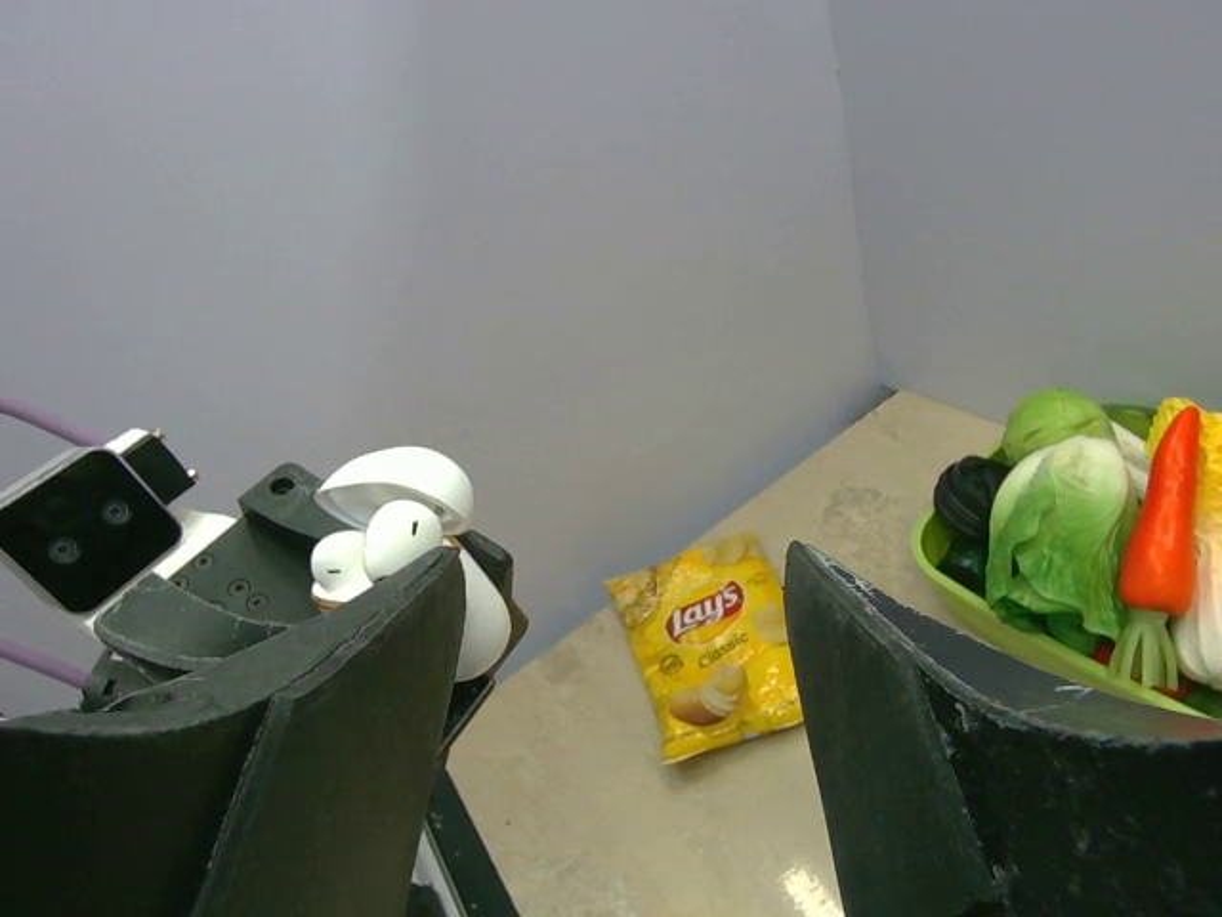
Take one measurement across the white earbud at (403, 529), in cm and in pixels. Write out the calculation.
Physical size ≈ 1.5 cm
Edge pixels: (365, 553), (434, 512)
Size in the image = √((434 − 365)² + (553 − 512)²) = 80 px
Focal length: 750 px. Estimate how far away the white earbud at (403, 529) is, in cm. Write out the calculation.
Depth = focal length × physical size / size in the image = 750 × 1.5 / 80 = 14.1 cm
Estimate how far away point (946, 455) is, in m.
0.844
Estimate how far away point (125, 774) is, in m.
0.050
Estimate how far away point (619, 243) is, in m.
0.723
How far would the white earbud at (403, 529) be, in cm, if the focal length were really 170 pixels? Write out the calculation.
Depth = focal length × physical size / size in the image = 170 × 1.5 / 80 = 3.2 cm
